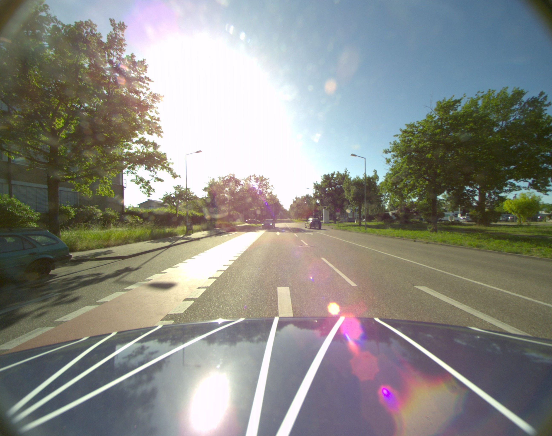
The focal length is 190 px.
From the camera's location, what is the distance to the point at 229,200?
4277 cm

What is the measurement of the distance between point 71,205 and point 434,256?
2920cm

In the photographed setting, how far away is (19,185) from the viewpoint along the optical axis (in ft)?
49.8

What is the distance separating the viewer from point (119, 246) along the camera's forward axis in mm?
11711

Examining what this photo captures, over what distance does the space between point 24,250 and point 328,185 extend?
129ft

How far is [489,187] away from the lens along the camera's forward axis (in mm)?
11528

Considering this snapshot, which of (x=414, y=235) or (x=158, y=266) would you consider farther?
(x=414, y=235)

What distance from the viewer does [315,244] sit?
466 inches

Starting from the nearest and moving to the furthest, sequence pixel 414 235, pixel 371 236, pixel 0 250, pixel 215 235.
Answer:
pixel 0 250, pixel 414 235, pixel 371 236, pixel 215 235

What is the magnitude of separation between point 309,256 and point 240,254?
10.7 ft

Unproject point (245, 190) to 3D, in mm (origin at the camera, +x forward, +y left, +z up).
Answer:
(45406, 7334, 6915)

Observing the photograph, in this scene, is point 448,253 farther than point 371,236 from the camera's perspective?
No

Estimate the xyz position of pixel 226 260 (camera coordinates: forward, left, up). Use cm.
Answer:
(791, 205, -165)

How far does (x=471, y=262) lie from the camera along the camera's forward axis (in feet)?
24.5

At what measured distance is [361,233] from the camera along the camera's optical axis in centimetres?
2058

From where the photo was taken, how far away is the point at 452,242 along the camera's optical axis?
11.5m

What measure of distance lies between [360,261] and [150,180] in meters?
14.2

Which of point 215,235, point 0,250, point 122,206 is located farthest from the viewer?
point 122,206

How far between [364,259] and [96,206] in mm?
23714

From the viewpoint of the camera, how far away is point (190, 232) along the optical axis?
67.0 feet

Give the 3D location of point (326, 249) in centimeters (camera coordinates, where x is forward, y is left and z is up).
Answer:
(1013, -258, -153)

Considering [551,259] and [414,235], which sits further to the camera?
[414,235]

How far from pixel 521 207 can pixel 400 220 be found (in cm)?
1303
